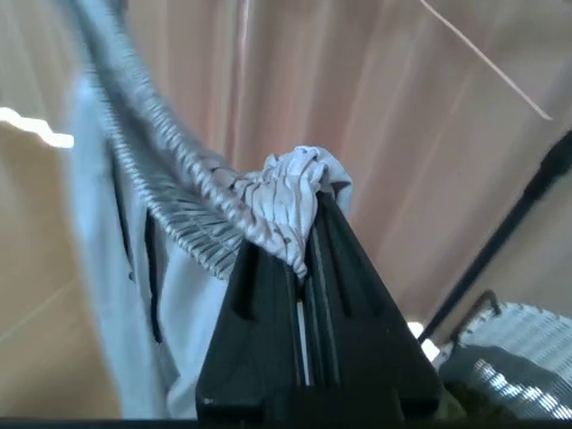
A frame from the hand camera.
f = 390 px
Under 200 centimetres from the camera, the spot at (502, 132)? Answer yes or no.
Yes.
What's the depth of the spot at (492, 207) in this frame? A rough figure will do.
89 centimetres.
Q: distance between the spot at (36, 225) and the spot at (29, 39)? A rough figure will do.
62 centimetres.
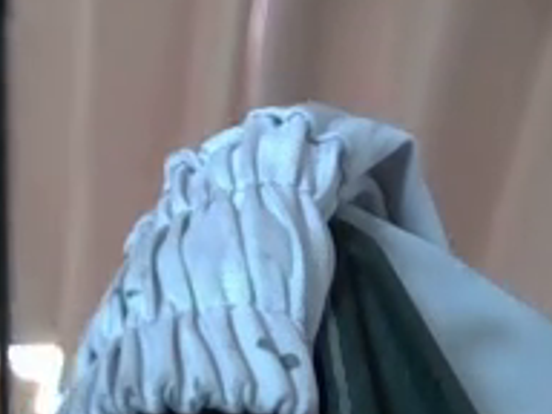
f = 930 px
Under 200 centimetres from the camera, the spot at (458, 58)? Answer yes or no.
Yes.
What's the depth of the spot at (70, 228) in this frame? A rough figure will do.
127 centimetres.
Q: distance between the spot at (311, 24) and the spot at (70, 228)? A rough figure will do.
49 centimetres.
